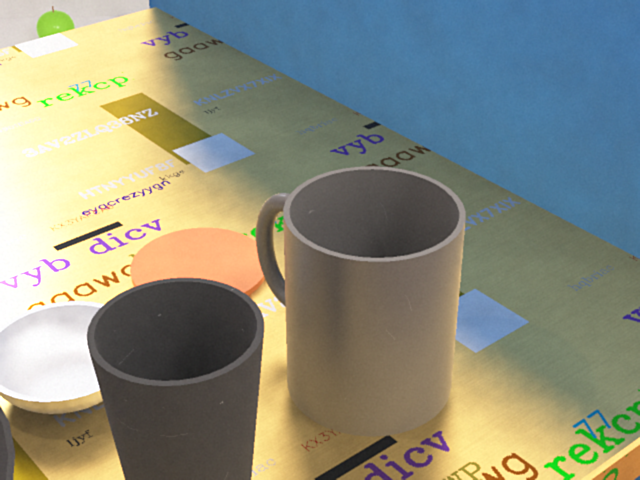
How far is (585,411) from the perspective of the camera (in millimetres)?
566

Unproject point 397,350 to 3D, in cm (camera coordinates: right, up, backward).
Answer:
(3.7, -5.3, -52.2)

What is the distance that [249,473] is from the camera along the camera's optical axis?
1.567 ft

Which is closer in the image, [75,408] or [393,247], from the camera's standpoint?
[75,408]

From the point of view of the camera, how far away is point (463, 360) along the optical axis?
601mm

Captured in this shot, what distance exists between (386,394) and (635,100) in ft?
0.811

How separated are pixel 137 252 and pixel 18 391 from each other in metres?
0.141

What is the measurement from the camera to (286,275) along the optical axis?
1.765 feet

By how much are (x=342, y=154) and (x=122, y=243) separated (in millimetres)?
188

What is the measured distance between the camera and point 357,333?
1.692 ft

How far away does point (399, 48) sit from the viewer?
2.607 ft

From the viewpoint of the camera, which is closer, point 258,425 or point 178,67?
point 258,425

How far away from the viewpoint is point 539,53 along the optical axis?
691 millimetres

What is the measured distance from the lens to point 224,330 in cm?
47.7

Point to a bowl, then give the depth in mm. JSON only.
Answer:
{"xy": [49, 359], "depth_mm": 596}

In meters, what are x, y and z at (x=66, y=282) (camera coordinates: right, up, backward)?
(-0.155, -0.026, -0.664)

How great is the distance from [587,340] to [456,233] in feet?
0.487

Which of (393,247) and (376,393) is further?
(393,247)
